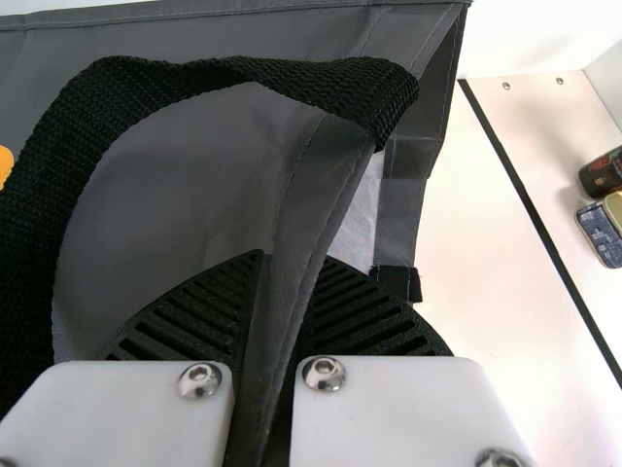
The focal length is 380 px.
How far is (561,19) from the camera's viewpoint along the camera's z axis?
523 mm

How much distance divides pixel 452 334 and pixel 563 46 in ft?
1.66

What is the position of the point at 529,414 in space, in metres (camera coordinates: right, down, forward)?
(0.241, 0.207, 0.415)

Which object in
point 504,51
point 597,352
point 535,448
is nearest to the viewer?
point 535,448

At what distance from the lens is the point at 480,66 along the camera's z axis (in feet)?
1.87

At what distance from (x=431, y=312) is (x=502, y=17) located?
0.38 metres

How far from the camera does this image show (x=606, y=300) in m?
0.51

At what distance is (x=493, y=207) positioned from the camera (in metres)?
0.51

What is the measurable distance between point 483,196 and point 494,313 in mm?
158

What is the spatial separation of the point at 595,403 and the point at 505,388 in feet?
0.42

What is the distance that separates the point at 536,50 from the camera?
58.0 centimetres

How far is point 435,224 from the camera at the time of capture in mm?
468

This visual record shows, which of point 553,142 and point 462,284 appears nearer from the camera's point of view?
point 462,284

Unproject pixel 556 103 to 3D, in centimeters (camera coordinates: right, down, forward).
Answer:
(41.6, -21.0, 63.6)

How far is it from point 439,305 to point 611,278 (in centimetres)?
29.5

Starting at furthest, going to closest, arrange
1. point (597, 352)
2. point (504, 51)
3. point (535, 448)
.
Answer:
point (504, 51) → point (597, 352) → point (535, 448)

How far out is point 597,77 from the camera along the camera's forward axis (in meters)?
0.68

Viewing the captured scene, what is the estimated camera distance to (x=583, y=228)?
538 mm

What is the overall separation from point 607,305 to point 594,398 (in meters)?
0.13

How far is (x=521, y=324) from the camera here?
455mm

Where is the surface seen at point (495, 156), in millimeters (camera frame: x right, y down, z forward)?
(265, -103, 543)

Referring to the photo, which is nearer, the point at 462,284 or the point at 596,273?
the point at 462,284

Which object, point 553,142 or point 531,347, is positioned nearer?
point 531,347
